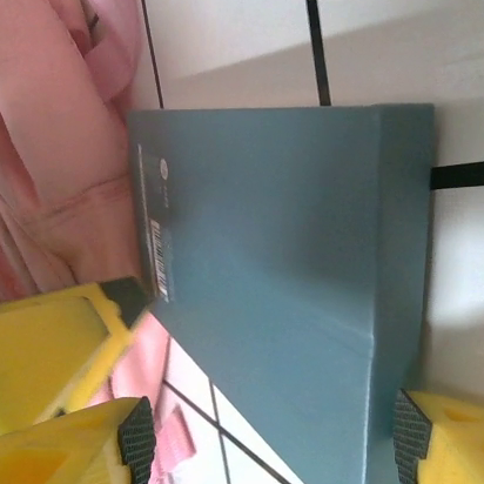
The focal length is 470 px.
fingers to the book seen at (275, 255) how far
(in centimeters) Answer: 3.6 centimeters.
